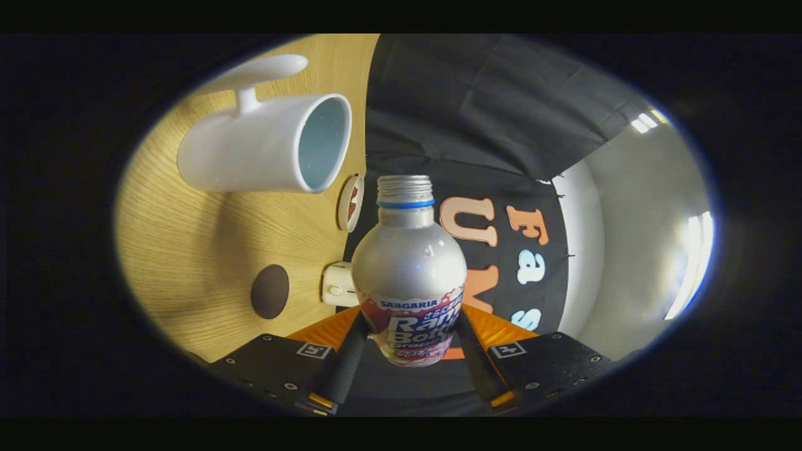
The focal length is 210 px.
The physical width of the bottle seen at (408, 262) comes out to 0.058m.
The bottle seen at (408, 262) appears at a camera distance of 0.089m.
